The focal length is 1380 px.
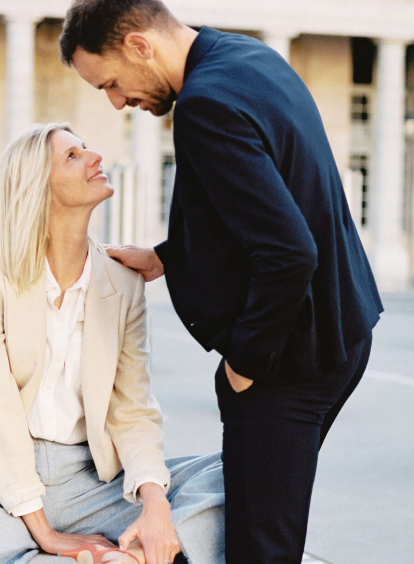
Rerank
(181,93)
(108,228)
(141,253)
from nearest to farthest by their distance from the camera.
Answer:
(181,93) → (141,253) → (108,228)

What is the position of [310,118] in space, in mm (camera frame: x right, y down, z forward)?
(209, -330, 2834)

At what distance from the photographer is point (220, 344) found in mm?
2842

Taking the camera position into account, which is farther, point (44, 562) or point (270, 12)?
point (270, 12)

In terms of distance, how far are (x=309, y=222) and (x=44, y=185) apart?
61cm

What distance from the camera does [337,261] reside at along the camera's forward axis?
286cm

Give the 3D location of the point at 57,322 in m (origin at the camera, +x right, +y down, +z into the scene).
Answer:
(-0.34, 0.09, 3.14)

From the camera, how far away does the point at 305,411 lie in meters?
2.88

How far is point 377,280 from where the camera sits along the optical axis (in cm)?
3374

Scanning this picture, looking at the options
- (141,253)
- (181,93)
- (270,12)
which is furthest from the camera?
(270,12)

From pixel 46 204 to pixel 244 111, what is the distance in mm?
574

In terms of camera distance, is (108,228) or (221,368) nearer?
(221,368)

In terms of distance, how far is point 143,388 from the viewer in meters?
3.23

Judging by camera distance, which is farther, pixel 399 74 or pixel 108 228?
pixel 399 74

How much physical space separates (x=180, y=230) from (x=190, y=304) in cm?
16

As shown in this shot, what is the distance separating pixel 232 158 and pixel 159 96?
39cm

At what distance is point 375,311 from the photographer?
9.96 feet

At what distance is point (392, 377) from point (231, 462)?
30.3ft

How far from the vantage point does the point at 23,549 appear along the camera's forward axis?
9.60 feet

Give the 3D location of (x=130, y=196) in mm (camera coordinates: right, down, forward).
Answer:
(-1083, -1206, 19573)

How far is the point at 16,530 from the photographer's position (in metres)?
2.94

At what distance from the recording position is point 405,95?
38.5 m

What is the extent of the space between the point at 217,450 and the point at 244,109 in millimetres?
5250
